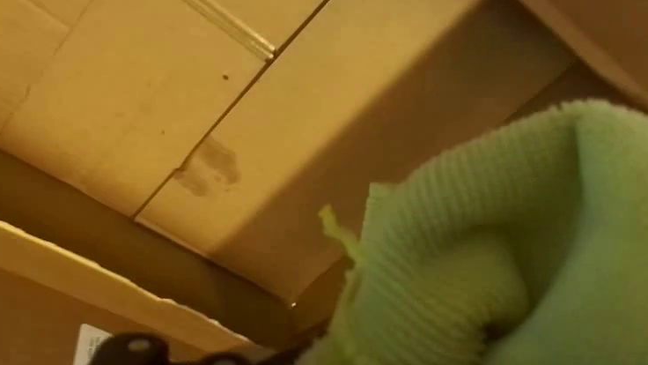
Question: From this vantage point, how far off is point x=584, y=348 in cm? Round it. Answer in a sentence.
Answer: It's roughly 9 cm from the lens.

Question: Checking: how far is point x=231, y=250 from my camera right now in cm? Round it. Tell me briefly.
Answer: Roughly 53 cm from the viewpoint.

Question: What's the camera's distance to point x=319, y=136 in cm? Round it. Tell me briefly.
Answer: Somewhere near 48 cm.

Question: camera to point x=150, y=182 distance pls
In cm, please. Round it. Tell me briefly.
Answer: Approximately 48 cm.

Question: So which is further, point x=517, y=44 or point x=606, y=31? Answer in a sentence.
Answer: Point x=517, y=44 is further away.

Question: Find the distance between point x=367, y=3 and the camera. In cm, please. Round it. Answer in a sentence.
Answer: I'd estimate 43 cm.

